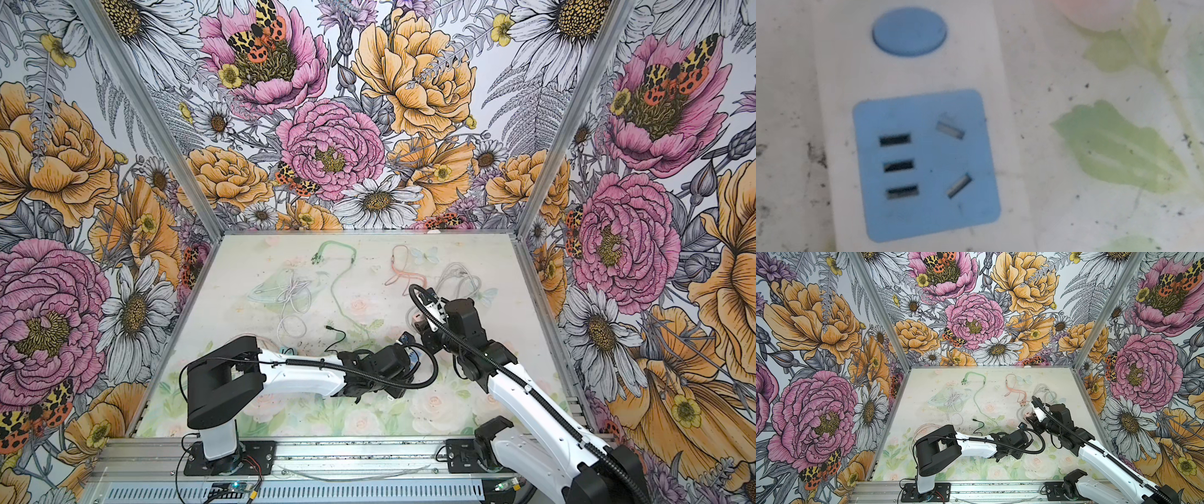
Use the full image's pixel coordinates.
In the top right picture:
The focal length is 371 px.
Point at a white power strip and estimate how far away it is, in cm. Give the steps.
Position in the image: (928, 184)
Endpoints: (836, 232), (1029, 208)
Size in the image = √((1029 - 836)² + (232 - 208)²) = 194 px
Real size ≈ 4.6 cm
Depth = focal length · real size / size in the image = 371 · 4.6 / 194 = 8.8 cm
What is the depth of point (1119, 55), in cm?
14.3
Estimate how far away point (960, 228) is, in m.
0.09
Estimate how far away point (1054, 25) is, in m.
0.14
